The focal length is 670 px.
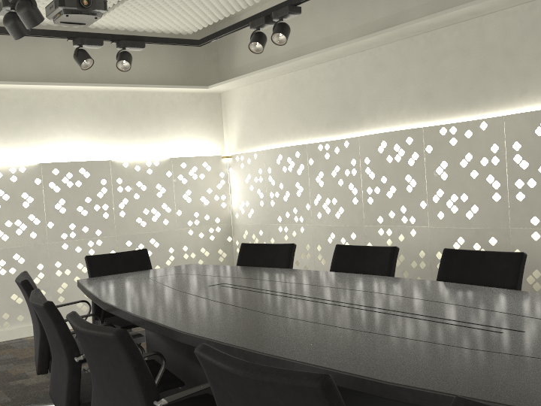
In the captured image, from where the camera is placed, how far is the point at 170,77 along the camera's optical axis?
615 cm

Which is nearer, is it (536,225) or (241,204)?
(536,225)

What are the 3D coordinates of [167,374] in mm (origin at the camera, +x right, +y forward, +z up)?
(-411, 2626, -681)

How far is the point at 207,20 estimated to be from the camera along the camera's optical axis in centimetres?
550

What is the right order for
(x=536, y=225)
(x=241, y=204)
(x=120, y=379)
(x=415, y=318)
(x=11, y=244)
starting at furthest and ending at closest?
(x=241, y=204) > (x=11, y=244) > (x=536, y=225) > (x=415, y=318) > (x=120, y=379)

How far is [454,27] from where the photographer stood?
4242 millimetres

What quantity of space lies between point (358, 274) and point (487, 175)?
1312 mm

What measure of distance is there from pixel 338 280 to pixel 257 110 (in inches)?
127

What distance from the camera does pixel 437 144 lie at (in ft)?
14.2

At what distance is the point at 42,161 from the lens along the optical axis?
17.8ft

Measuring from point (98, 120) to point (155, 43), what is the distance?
1667 mm

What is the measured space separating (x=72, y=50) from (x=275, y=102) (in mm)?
1789

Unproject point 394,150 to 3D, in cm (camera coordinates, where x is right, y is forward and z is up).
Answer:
(84, 460, 36)

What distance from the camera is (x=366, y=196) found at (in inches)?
192

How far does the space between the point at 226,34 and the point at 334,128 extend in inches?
53.1

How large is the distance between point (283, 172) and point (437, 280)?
105 inches

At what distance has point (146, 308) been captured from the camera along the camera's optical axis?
261 centimetres

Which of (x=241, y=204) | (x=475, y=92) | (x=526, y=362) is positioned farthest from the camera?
(x=241, y=204)

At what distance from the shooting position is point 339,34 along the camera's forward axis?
16.7 feet

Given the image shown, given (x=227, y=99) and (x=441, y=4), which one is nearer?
(x=441, y=4)

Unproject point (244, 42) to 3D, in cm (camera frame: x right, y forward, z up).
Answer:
(-24, 609, 146)

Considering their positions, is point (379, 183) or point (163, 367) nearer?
point (163, 367)

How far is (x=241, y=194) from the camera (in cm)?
618
